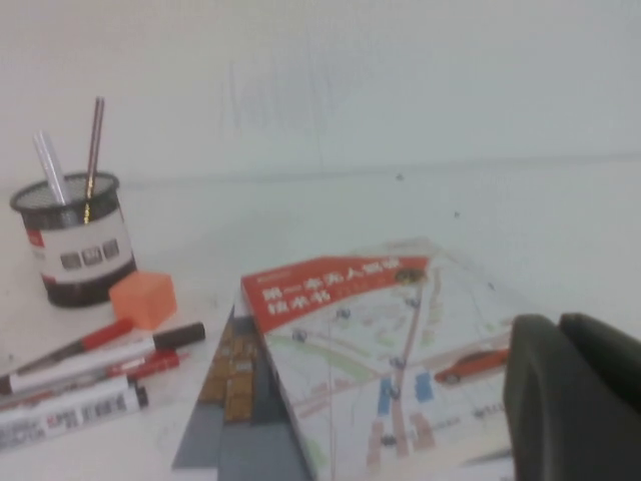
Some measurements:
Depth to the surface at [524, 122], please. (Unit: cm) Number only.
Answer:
75.0
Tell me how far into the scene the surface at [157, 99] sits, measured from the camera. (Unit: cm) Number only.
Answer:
78.7
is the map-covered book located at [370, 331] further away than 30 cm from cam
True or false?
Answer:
True.
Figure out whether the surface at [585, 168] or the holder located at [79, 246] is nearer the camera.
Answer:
holder located at [79, 246]
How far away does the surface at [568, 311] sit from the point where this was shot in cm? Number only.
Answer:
45.2
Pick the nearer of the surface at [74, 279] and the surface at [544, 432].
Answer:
surface at [544, 432]
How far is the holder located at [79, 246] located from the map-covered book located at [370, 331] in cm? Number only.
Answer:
26.1
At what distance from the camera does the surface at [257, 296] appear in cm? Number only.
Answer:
47.9
